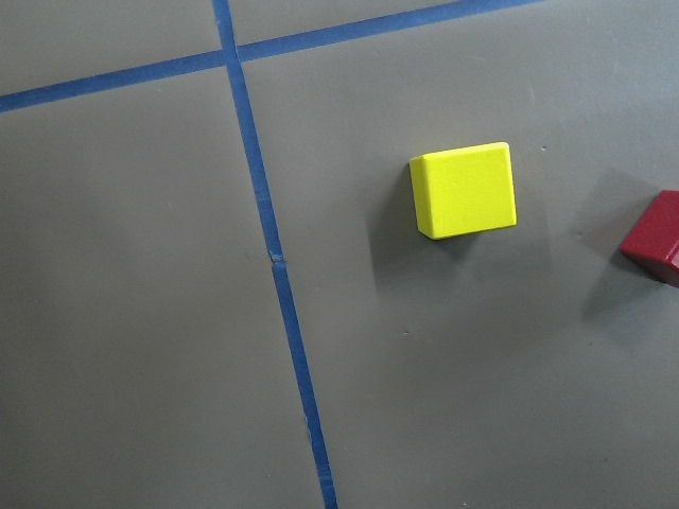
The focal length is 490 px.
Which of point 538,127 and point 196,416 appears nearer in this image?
point 538,127

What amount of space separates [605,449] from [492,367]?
10.8 centimetres

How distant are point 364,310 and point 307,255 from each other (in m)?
0.055

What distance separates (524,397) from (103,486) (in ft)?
1.009

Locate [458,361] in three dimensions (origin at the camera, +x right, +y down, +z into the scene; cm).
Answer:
(8.3, 7.3, 34.6)

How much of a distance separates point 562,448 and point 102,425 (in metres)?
0.330

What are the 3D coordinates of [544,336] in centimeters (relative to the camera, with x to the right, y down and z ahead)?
(14.3, 5.6, 34.5)

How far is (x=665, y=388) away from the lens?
354 millimetres

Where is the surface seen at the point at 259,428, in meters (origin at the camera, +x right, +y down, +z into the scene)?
(-0.057, 0.121, 0.349)

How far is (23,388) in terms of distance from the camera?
1.114 ft

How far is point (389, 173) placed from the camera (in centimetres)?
32.5

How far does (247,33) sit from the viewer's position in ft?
1.016

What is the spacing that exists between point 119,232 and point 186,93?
101mm

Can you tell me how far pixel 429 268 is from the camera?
1.102 feet

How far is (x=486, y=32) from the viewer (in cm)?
31.4

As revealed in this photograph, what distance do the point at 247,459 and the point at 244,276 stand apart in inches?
5.25

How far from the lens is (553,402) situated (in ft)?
1.158

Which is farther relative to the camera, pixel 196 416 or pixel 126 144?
pixel 196 416

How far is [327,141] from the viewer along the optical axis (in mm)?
321

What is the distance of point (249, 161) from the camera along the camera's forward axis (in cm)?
32.2

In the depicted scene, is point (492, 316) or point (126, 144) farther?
point (492, 316)
